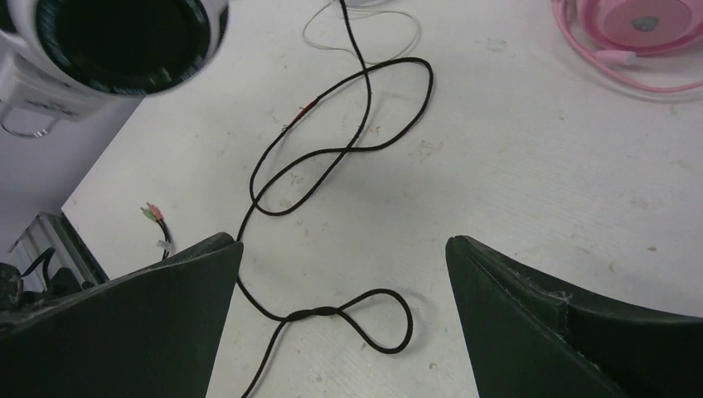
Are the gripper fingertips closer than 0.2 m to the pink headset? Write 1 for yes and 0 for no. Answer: 0
